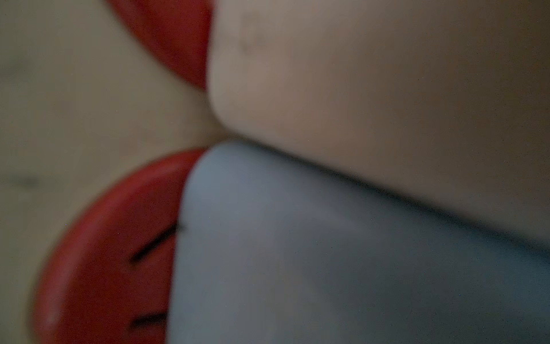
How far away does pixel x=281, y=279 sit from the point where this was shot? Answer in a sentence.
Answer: The picture puts pixel x=281, y=279 at a depth of 2.1 inches.
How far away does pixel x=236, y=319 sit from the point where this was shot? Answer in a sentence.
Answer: The picture puts pixel x=236, y=319 at a depth of 2.3 inches.
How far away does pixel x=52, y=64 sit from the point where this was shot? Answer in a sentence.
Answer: The picture puts pixel x=52, y=64 at a depth of 1.7 inches.
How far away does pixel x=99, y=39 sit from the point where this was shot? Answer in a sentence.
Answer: The picture puts pixel x=99, y=39 at a depth of 1.8 inches.
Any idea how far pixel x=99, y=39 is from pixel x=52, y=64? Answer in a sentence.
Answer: Going straight from pixel x=99, y=39 to pixel x=52, y=64 covers 0.4 inches.
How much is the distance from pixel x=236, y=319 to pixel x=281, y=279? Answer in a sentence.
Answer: The vector from pixel x=236, y=319 to pixel x=281, y=279 has a length of 0.8 inches.
